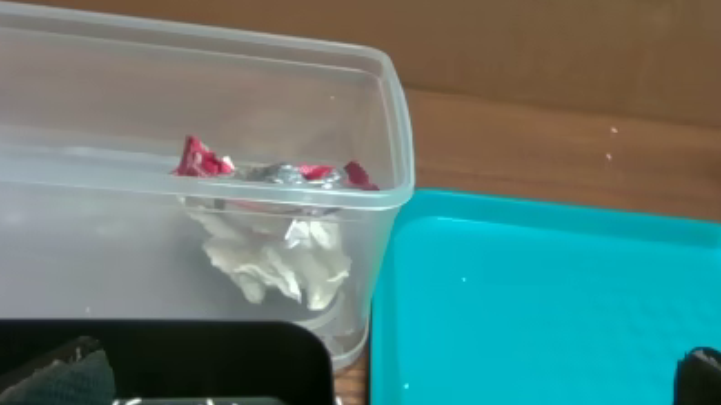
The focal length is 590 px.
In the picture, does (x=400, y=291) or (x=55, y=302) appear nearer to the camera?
(x=55, y=302)

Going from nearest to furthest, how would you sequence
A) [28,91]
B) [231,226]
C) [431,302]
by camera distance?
[231,226] < [431,302] < [28,91]

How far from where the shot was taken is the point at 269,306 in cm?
30.1

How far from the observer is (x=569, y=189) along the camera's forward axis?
487mm

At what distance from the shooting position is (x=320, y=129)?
0.42m

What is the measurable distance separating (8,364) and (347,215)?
15.3 cm

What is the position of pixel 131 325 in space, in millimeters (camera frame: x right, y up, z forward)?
(-95, -51, 254)

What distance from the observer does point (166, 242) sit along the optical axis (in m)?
0.28

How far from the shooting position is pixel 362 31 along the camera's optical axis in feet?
1.93

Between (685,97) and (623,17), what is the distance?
0.13 m

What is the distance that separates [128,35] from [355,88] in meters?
0.15

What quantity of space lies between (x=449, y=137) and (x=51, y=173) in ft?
1.20

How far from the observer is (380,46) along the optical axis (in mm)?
596

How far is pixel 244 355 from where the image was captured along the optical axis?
26.9 centimetres

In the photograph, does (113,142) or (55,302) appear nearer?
(55,302)

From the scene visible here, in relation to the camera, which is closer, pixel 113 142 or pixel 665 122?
pixel 113 142

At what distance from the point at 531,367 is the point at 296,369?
131mm

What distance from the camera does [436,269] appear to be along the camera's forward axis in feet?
1.24

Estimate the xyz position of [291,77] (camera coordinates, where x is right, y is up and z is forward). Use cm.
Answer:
(-4.6, 8.5, 39.9)

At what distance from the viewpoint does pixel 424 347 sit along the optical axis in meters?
0.32

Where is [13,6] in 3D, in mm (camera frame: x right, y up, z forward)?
(-217, 123, 374)

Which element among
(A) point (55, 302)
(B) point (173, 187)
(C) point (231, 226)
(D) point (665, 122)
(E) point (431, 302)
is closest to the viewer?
(B) point (173, 187)

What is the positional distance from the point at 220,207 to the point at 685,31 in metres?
0.54
